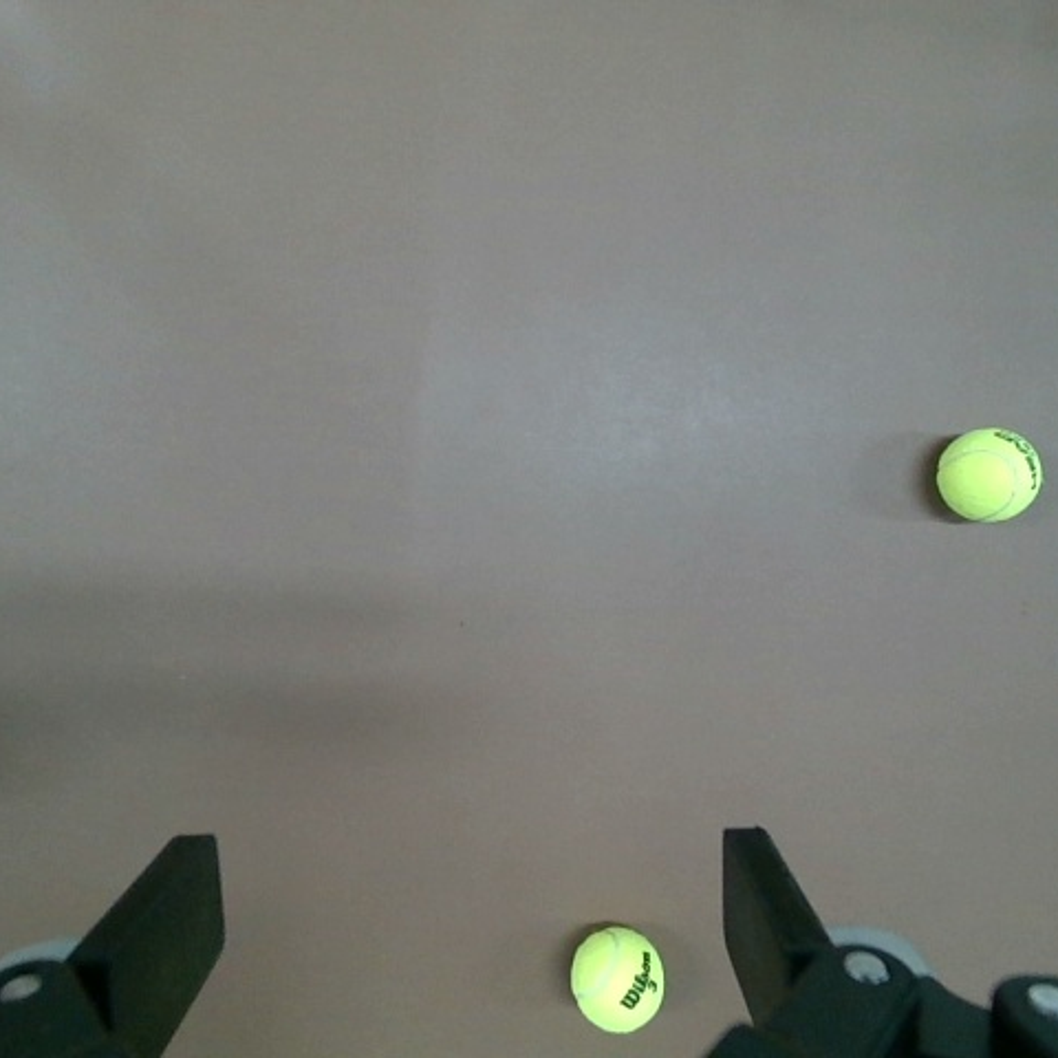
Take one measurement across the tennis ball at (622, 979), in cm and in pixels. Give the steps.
True span ~ 6.4 cm
Endpoints: (571, 979), (662, 979)
Span in the image = 662 - 571 = 91 px
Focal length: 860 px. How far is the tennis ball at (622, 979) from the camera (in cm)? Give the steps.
Depth = focal length * true span / span in the image = 860 * 6.4 / 91 = 60.5 cm
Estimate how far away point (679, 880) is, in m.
0.652
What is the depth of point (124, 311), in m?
0.611
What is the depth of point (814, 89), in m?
0.616
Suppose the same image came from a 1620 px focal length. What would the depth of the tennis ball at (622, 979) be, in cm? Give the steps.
Depth = focal length * true span / span in the image = 1620 * 6.4 / 91 = 113.9 cm
